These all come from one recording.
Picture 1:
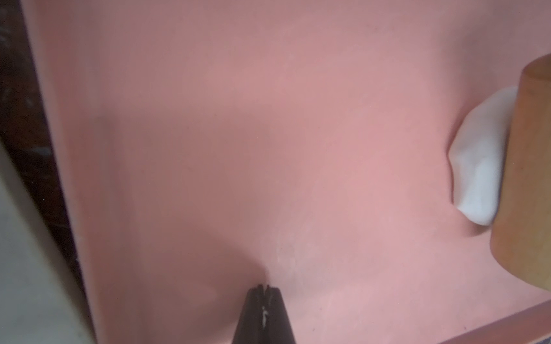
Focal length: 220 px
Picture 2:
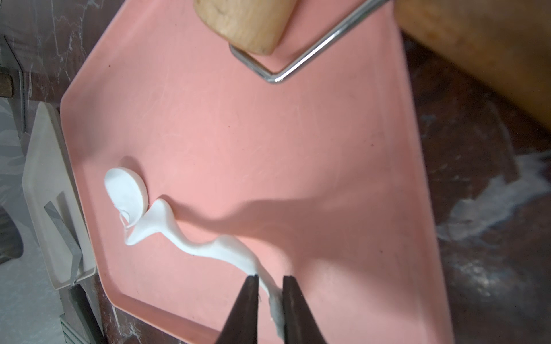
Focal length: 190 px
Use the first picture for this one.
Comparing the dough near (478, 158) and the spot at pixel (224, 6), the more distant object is the dough near (478, 158).
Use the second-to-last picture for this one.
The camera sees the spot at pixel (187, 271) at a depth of 8 cm.
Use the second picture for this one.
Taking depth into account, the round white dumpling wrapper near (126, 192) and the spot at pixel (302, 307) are 20 cm apart.
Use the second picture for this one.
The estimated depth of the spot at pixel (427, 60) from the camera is 8 cm.
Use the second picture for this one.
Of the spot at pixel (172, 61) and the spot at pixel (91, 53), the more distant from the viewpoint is the spot at pixel (91, 53).
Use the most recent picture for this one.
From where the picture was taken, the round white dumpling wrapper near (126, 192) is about 20 cm away.
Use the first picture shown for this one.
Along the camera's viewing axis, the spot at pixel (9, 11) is 6 cm out.
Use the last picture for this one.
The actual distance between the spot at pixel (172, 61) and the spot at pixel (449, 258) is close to 20 cm.
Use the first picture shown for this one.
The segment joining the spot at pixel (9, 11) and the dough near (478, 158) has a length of 18 cm.
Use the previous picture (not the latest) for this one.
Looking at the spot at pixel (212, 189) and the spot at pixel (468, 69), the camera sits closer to the spot at pixel (212, 189).
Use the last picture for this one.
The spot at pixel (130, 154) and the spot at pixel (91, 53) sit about 10 cm from each other.
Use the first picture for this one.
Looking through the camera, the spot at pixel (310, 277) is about 10 cm away.
